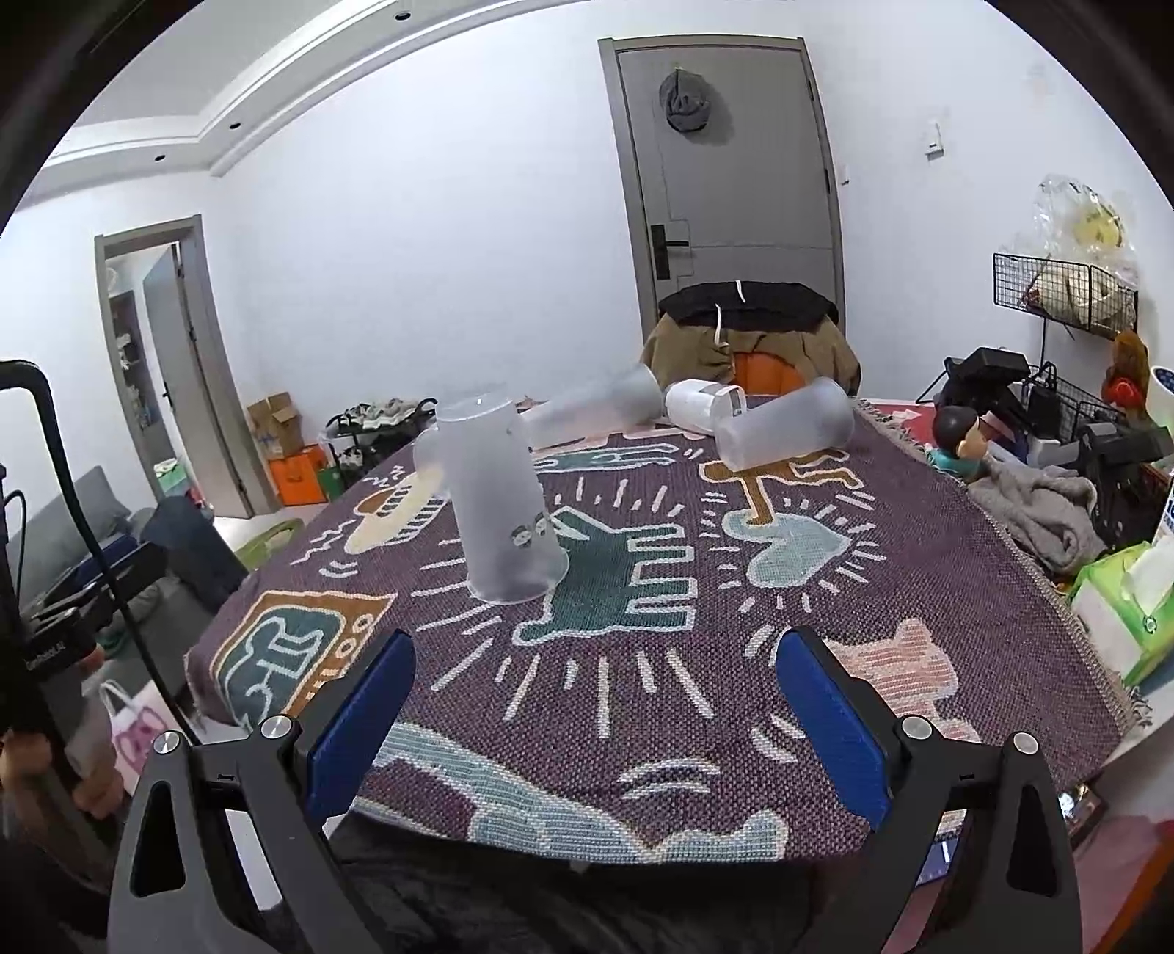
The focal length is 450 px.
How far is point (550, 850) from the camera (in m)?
0.172
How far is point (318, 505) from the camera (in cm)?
241.2
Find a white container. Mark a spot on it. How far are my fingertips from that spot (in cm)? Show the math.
Where the fingertips would meet: at (598, 629), depth ≈ 12.9 cm
White container: at (515, 561), depth ≈ 33.1 cm
Ahead = object depth − fingertip depth = 33.1 − 12.9 = 20.2 cm
Right of the fingertips ≈ -5.9 cm
Down from the fingertips ≈ 0.6 cm
Straight-line distance = √(ahead² + right² + down²) = √(20.2² + (-5.9)² + 0.6²) = 21.1 cm
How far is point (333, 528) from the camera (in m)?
0.497
